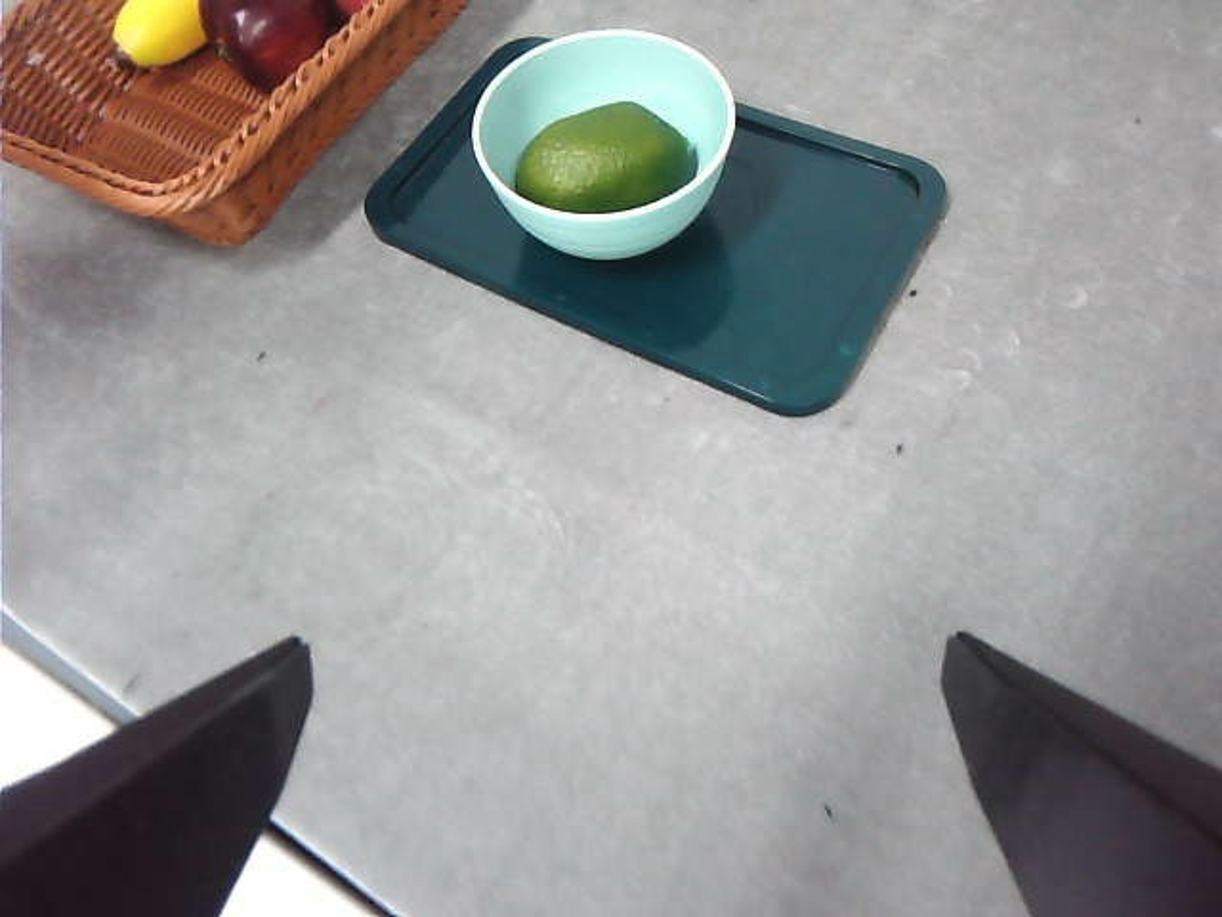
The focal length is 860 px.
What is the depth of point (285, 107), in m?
0.41
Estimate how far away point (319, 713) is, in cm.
33.6
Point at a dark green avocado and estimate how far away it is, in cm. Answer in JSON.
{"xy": [606, 157], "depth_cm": 39.2}
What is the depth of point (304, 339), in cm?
42.4
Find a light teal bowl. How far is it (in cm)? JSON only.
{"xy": [602, 228], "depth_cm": 37.6}
